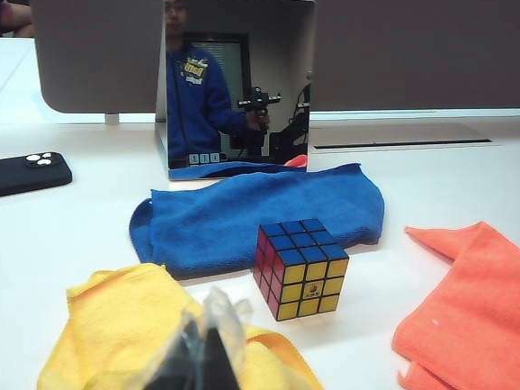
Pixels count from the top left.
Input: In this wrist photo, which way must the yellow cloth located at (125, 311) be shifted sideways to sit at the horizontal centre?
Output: right
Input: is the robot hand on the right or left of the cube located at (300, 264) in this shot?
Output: left
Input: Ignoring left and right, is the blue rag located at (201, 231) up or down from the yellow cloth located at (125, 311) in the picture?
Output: up
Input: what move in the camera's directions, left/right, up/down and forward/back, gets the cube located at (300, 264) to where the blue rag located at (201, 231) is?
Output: left 3.4 inches, up 0.4 inches and forward 4.1 inches
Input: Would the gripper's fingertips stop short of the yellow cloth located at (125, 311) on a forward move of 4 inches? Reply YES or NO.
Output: YES
